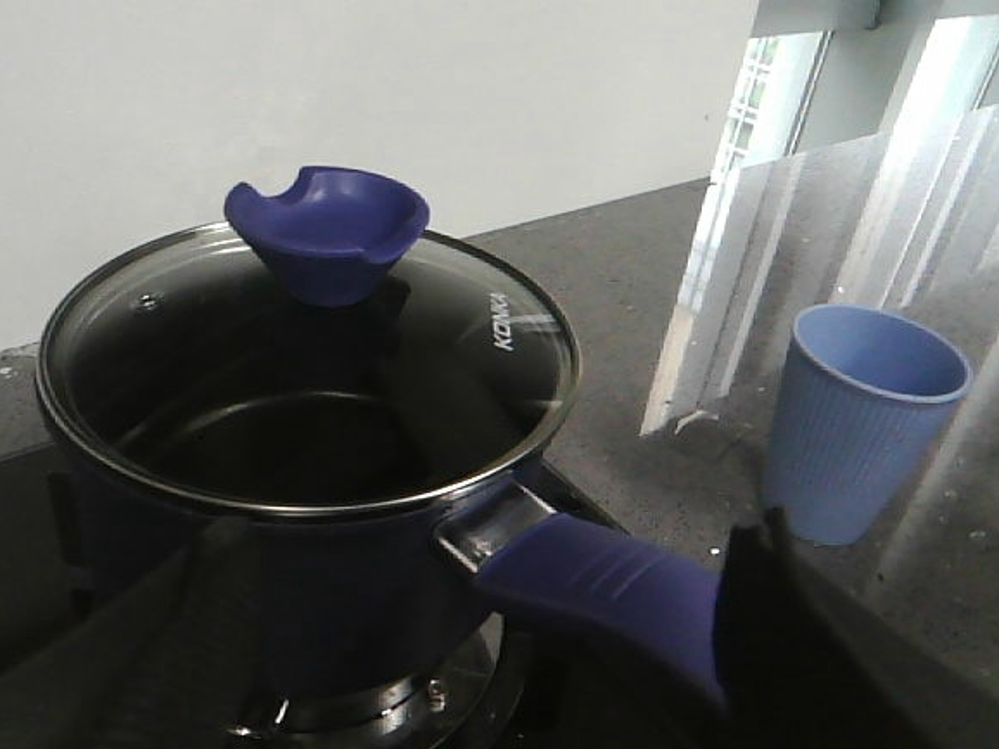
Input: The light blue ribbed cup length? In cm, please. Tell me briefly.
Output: 12.0cm end to end.
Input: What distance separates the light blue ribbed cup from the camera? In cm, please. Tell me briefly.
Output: The camera is 39.2cm from the light blue ribbed cup.
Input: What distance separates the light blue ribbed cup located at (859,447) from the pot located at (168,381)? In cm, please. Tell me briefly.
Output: roughly 30.0cm
